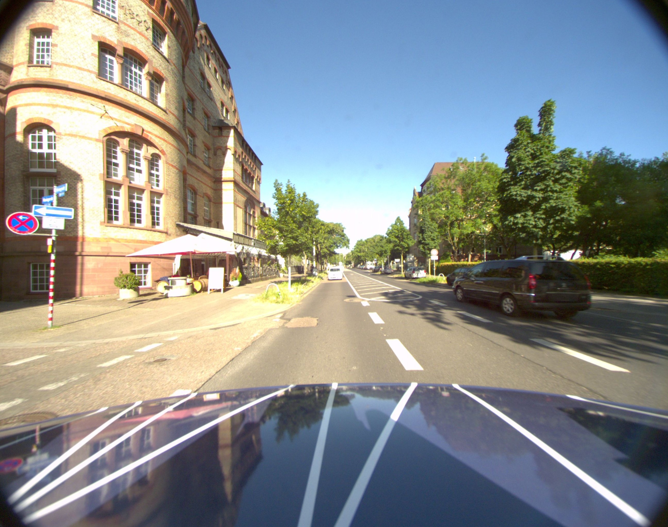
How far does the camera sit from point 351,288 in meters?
17.2

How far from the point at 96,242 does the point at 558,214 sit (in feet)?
71.6

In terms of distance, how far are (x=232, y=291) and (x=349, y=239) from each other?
45.3 m

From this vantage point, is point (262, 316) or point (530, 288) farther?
point (262, 316)

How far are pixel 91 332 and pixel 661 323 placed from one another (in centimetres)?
1613

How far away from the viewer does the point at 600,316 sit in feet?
17.4

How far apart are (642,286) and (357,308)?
491 inches

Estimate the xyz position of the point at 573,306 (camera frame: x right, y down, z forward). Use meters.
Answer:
(5.60, 0.95, 5.52)

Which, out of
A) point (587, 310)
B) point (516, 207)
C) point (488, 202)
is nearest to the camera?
point (587, 310)

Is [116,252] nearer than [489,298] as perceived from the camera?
No

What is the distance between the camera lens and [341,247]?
209ft

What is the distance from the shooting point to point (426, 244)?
74.7 feet

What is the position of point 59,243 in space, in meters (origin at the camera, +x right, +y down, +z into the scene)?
(-13.82, -1.13, 11.74)

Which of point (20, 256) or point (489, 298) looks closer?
point (489, 298)

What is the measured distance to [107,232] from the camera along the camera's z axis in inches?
497

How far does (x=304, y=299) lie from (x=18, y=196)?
594 inches

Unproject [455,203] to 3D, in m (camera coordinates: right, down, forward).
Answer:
(16.02, -8.29, 31.26)

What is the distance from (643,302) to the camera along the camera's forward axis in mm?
9226

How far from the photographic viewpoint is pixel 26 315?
29.6ft

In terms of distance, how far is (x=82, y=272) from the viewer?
12047mm

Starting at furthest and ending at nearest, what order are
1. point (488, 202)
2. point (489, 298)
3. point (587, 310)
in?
point (488, 202) > point (489, 298) > point (587, 310)

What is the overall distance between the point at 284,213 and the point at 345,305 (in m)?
6.36

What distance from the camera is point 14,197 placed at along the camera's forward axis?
38.4 ft
